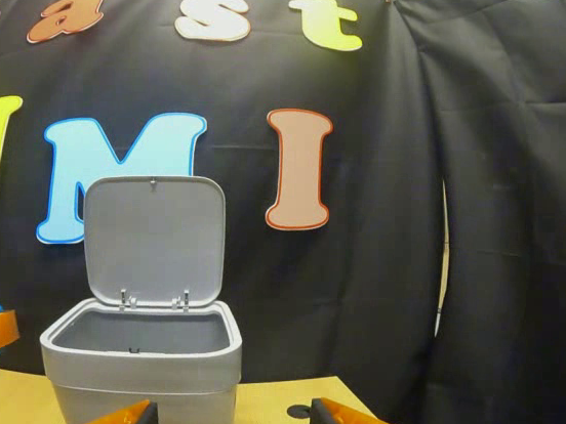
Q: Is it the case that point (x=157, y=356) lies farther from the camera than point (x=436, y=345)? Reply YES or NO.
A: NO
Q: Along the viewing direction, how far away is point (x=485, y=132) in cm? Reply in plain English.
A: It's 63.5 cm away.
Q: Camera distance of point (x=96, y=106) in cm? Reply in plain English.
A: Approximately 57.6 cm.
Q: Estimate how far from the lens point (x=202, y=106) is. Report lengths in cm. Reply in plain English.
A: Roughly 64.0 cm.
